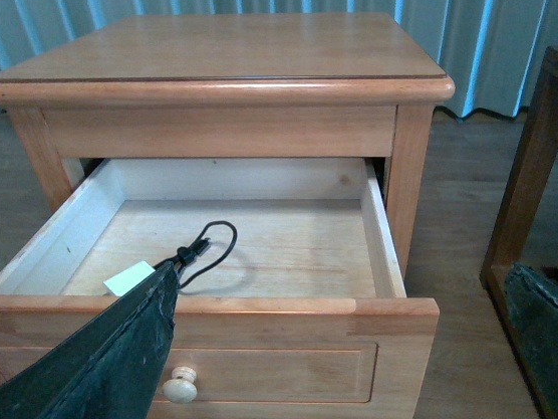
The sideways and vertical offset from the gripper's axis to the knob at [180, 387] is 9.7 centimetres to the left and 20.6 centimetres down.
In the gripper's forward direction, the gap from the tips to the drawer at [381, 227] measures 24.8 centimetres.
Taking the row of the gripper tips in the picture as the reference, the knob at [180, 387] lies below it.
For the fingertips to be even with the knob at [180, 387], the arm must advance 10.0 centimetres.
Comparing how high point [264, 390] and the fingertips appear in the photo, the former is lower.
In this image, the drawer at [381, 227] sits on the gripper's right.
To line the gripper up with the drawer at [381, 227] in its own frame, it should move 7.2 centimetres to the right and 16.9 centimetres down.
